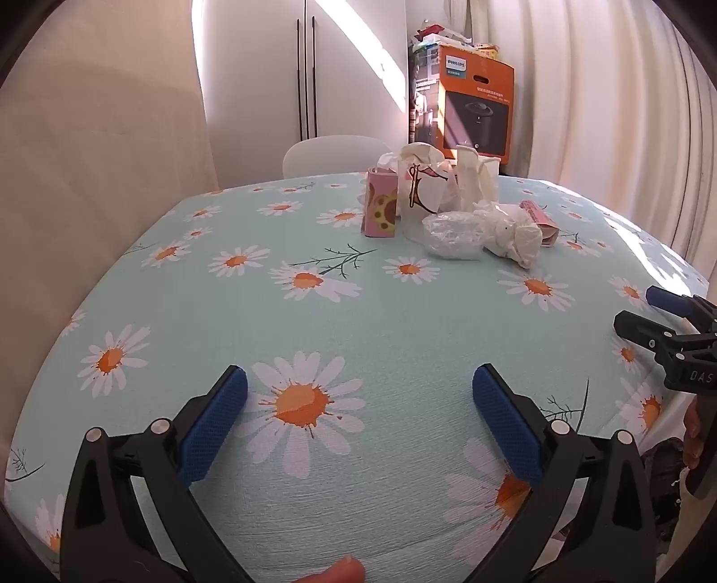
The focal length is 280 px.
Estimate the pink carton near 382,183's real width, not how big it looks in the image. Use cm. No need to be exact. Around 3 cm
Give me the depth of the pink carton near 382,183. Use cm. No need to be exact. Around 22 cm
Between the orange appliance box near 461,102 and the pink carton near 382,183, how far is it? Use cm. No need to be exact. Around 108 cm
